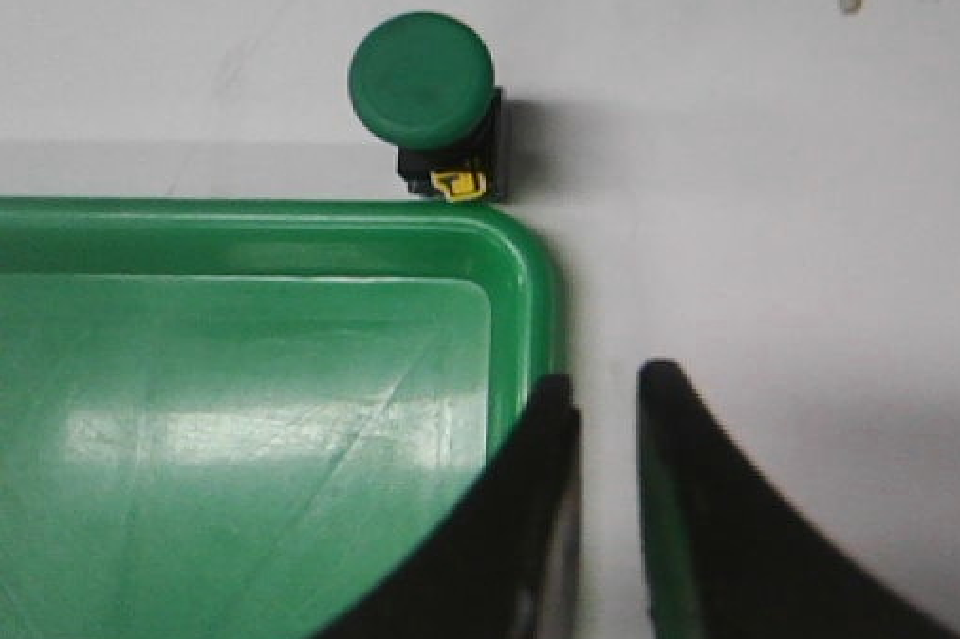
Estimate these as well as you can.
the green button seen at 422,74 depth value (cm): 24.6
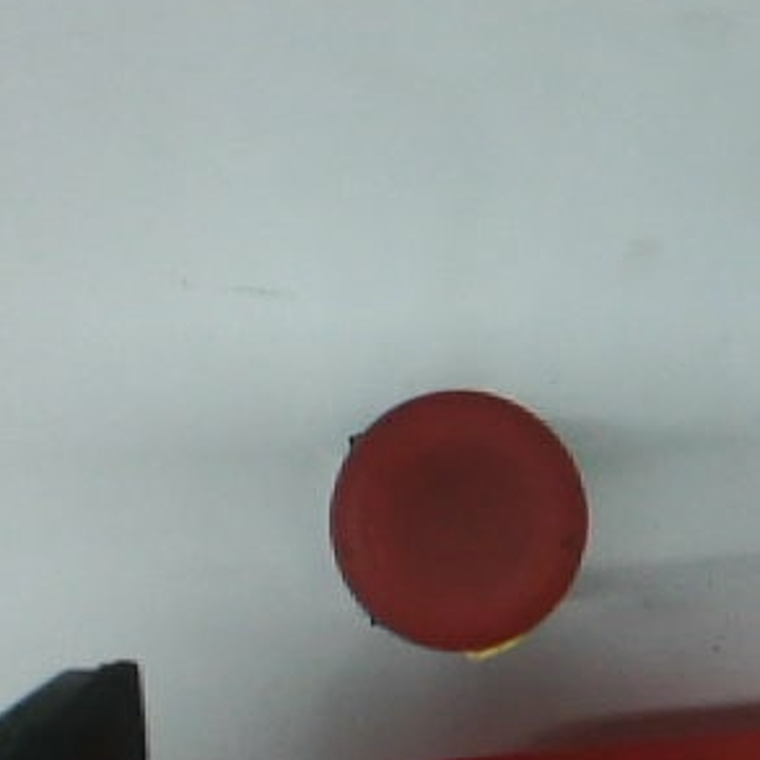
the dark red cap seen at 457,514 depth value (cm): 19.1
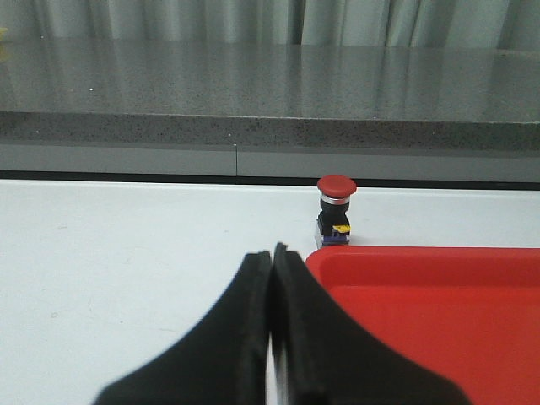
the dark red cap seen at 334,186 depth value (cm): 40.2
